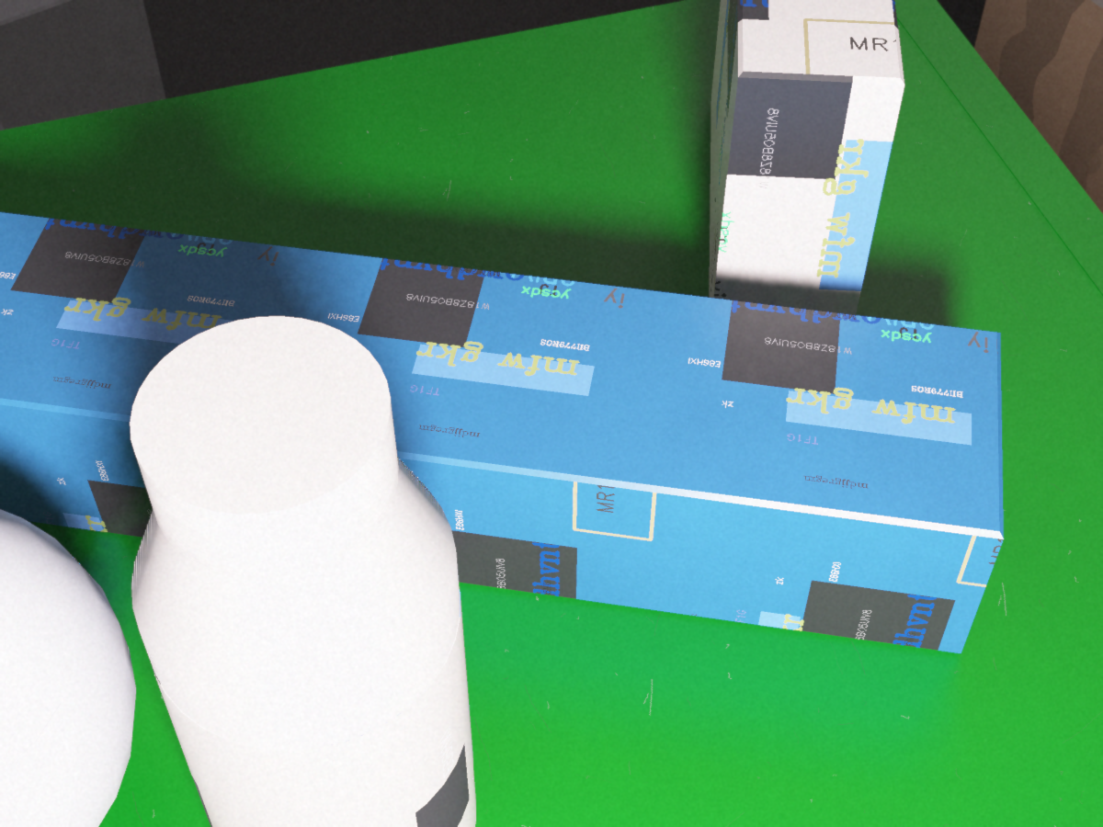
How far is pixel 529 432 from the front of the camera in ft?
0.888

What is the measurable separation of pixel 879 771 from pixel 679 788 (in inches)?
1.34

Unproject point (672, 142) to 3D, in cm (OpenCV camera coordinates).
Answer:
(2.8, -6.4, 37.5)

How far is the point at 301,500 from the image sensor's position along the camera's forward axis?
0.177 metres

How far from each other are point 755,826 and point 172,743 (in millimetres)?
100

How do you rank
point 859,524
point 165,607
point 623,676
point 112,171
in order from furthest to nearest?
1. point 112,171
2. point 623,676
3. point 859,524
4. point 165,607

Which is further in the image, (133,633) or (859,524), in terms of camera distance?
(133,633)

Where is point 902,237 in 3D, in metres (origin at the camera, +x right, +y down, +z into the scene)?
(0.078, -0.039, 0.354)

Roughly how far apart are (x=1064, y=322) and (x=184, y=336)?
0.182 metres

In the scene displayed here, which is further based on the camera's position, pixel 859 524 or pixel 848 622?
pixel 848 622

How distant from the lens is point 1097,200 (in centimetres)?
103.9

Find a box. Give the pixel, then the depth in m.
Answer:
(800,147), 0.290 m

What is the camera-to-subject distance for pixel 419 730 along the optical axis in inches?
8.45

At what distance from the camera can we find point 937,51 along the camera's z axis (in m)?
0.396

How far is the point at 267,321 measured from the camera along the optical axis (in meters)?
0.194

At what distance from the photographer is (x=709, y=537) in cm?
27.0

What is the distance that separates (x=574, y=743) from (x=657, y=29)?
0.202 metres

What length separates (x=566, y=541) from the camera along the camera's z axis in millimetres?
279
